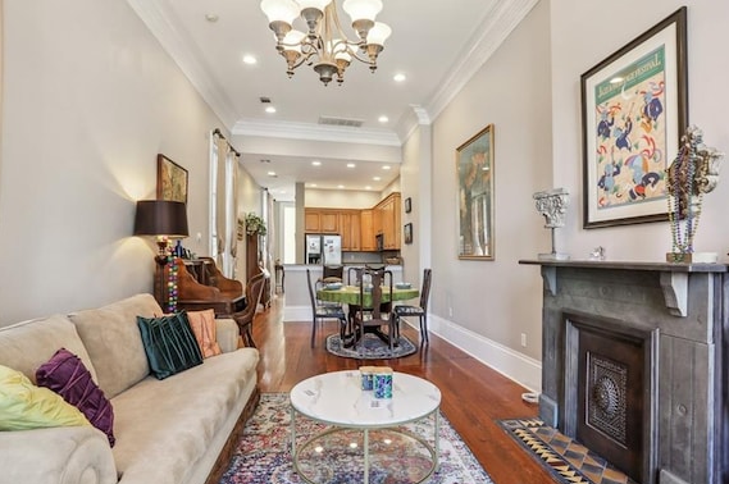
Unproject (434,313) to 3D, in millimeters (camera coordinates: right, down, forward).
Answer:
(1057, 1066, 5725)

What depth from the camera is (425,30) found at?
3.88 meters

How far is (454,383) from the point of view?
343 cm

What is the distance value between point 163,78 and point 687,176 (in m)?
4.19

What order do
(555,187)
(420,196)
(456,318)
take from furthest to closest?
(420,196) > (456,318) > (555,187)

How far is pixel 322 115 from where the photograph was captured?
6141mm

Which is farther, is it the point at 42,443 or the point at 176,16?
the point at 176,16

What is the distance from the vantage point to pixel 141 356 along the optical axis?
7.43 feet

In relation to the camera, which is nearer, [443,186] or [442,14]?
[442,14]

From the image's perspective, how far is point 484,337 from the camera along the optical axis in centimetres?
407

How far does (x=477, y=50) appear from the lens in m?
4.10

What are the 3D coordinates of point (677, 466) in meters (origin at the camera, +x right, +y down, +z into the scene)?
(1.39, 1.00, 1.67)

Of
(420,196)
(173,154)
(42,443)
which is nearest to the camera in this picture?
(42,443)

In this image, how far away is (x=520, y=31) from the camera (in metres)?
3.45

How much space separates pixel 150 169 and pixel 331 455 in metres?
2.91

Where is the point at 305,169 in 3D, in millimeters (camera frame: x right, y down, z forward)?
(-1170, -1438, 7760)

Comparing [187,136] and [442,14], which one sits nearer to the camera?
[442,14]

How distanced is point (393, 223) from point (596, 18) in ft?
19.7

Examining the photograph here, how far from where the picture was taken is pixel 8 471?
3.23ft

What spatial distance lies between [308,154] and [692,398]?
609 centimetres

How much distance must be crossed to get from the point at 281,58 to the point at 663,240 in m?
4.05

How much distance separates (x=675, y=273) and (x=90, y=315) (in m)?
2.84

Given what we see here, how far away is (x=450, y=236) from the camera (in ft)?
17.0
